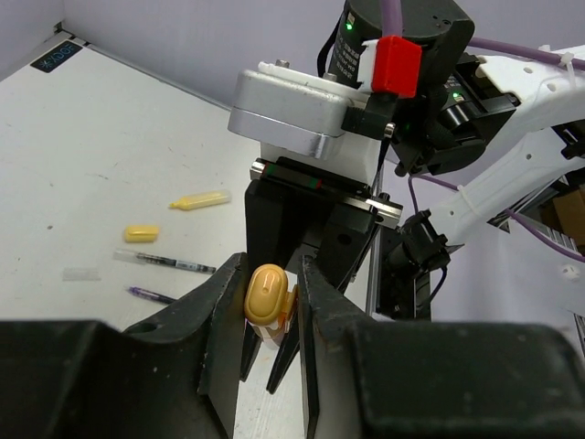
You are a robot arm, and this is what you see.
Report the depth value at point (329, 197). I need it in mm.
About 174 mm.
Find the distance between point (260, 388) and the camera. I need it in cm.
About 46.6 cm.
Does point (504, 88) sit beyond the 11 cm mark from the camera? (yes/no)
Yes.
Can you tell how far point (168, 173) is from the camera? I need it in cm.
About 60.5 cm.
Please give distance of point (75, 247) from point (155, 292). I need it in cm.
About 12.4 cm.
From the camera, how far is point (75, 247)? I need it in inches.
About 18.9 in.
